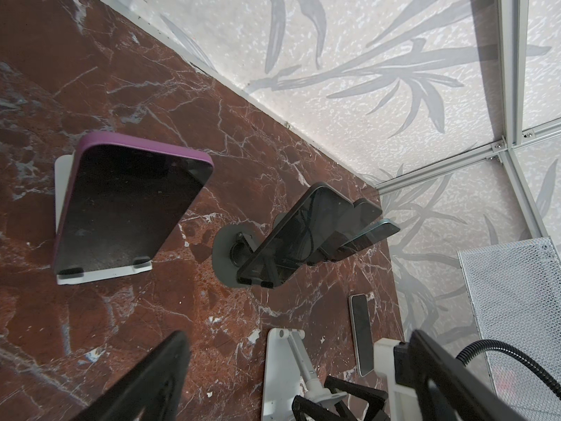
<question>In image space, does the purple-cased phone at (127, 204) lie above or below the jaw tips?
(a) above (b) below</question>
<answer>a</answer>
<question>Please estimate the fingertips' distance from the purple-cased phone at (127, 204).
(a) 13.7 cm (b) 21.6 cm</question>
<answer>a</answer>
